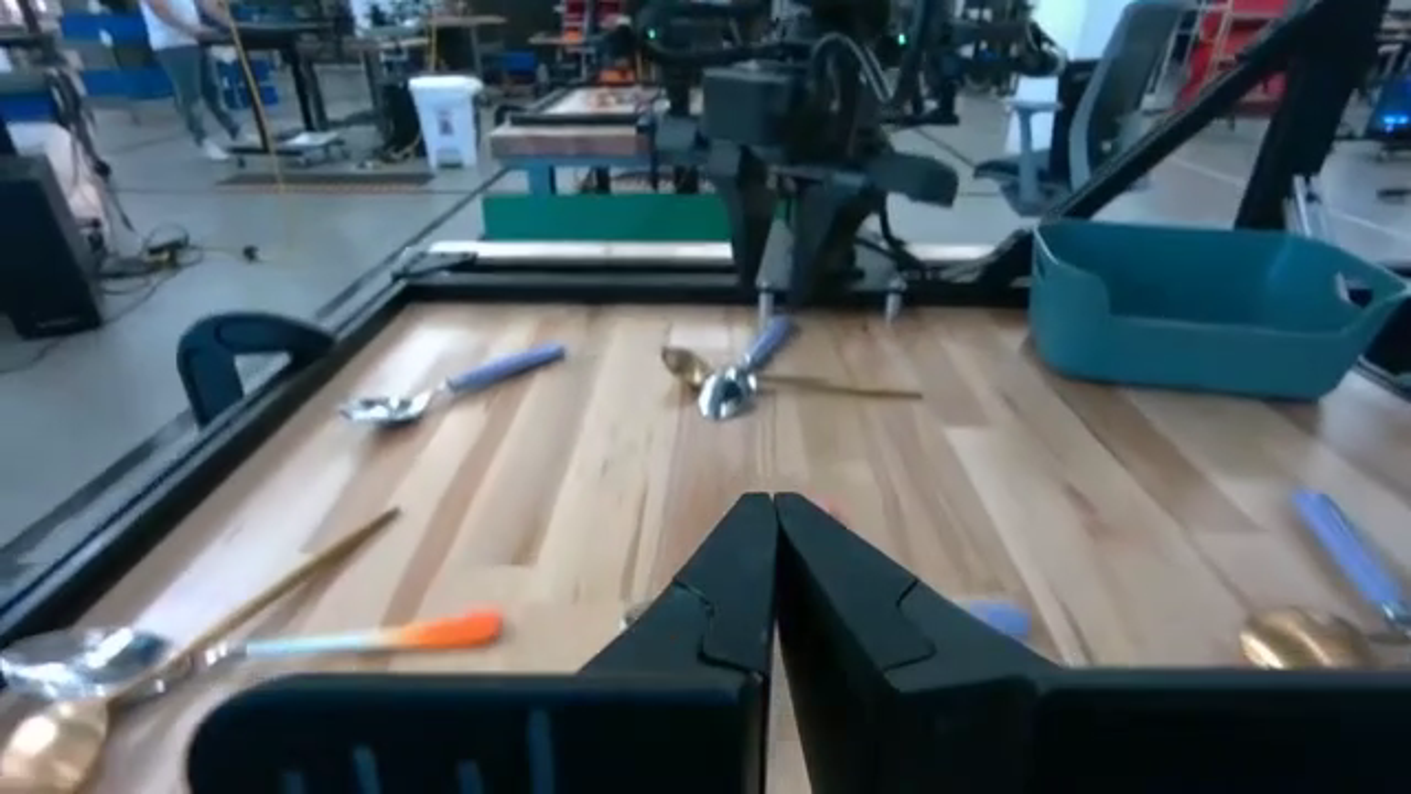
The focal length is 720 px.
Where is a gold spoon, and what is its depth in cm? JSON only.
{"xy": [51, 750], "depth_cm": 24.4}
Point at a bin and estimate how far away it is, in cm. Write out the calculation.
Location: (444, 91)
Endpoints: (446, 76), (446, 164)
Span in the image = 164 - 76 = 88 px
Physical span ~ 54.7 cm
Distance = focal length * physical span / span in the image = 720 * 54.7 / 88 = 447.5 cm
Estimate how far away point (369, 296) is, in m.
0.596
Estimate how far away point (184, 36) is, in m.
4.122
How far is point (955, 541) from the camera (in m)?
0.346
